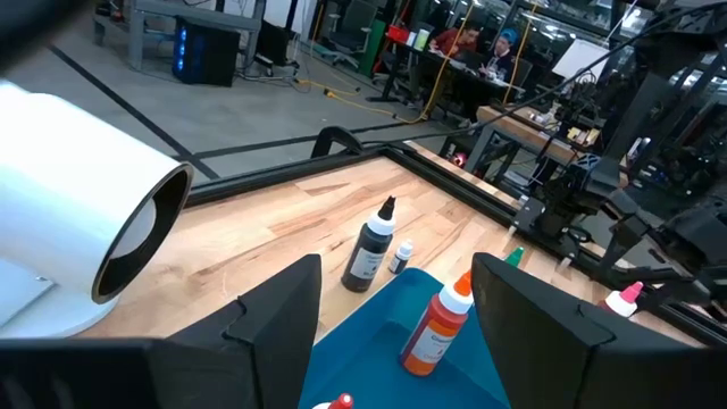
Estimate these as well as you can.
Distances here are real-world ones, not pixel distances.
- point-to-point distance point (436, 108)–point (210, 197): 14.5 ft.
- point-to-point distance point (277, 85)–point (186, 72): 3.6 ft.
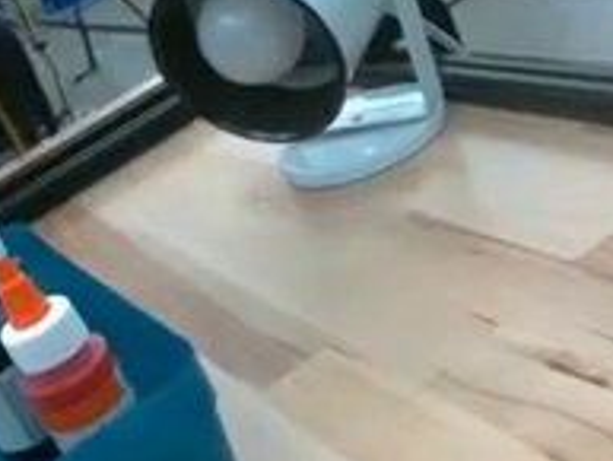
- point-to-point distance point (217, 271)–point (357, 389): 0.5 ft.
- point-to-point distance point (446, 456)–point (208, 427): 0.3 ft.
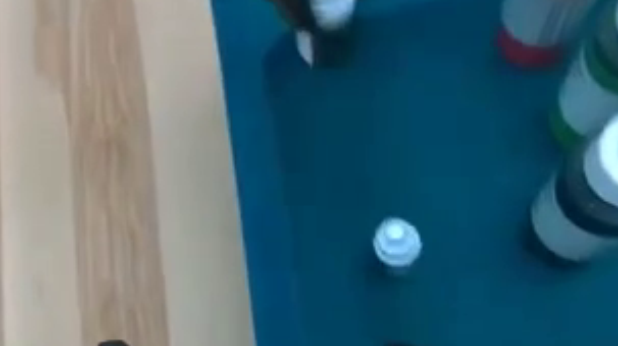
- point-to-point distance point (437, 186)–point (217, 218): 0.3 ft.
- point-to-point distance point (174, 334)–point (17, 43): 0.7 ft.
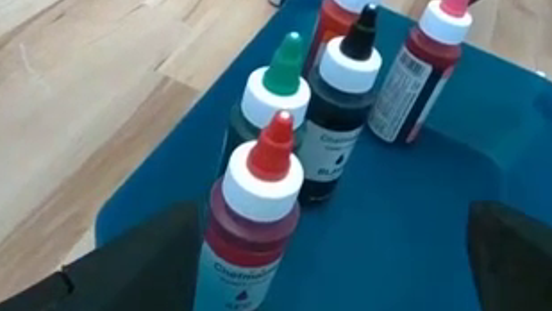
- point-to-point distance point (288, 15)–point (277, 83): 0.5 ft.
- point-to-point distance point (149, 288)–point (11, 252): 0.7 ft.
